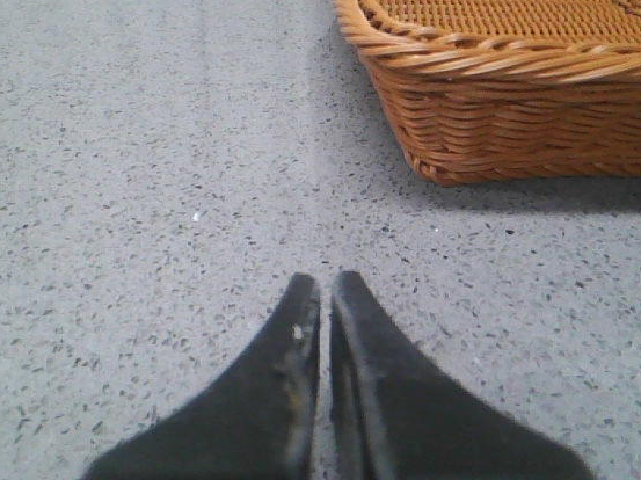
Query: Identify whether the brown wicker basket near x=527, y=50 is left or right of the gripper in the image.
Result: right
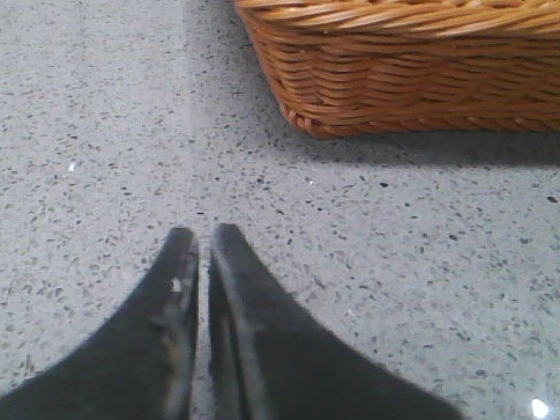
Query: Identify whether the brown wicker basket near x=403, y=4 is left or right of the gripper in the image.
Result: right
